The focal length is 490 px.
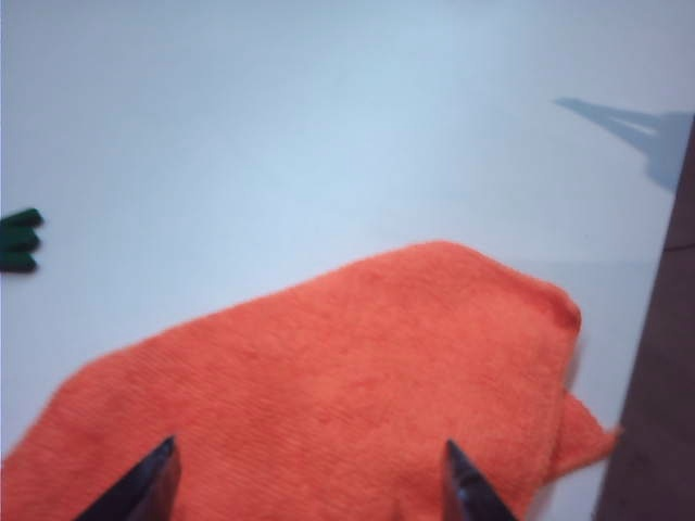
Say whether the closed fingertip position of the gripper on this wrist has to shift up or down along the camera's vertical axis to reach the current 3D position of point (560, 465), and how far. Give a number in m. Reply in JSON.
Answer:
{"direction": "down", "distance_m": 0.028}

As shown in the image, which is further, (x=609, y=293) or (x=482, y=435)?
(x=609, y=293)

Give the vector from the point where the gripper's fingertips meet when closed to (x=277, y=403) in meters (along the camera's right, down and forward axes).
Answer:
(-0.015, 0.006, 0.057)

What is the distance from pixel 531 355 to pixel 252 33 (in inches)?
10.99

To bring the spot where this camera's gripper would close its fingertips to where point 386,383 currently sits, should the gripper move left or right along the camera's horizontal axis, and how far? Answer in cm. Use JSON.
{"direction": "right", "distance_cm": 1.9}

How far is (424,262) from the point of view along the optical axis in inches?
7.63

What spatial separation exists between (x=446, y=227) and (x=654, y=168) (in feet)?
0.422

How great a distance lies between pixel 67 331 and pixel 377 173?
15.3 cm

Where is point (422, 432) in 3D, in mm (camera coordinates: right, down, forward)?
(20, 52, 150)

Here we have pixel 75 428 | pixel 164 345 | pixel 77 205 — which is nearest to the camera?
pixel 75 428

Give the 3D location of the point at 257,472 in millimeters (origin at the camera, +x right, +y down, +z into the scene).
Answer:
(-28, 59, 139)

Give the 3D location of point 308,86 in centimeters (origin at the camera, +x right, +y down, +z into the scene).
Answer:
(-2.9, -10.6, 29.8)

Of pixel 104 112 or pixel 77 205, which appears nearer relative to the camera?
pixel 77 205

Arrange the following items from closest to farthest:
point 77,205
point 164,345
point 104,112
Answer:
point 164,345
point 77,205
point 104,112

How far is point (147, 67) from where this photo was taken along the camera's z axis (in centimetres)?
29.9

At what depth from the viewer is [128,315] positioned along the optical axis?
189 mm

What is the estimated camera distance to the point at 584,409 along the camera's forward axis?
17.3 centimetres

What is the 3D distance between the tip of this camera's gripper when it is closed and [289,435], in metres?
0.054

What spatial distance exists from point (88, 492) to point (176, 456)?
6.1cm

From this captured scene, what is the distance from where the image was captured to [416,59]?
0.326 meters

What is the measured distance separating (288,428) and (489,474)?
6.1 centimetres

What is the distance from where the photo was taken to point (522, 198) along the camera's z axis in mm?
246

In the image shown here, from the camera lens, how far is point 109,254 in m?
0.207

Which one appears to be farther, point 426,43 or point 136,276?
point 426,43

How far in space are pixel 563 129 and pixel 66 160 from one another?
0.265m

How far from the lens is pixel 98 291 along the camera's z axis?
0.640 ft

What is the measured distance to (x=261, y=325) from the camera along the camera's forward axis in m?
0.172
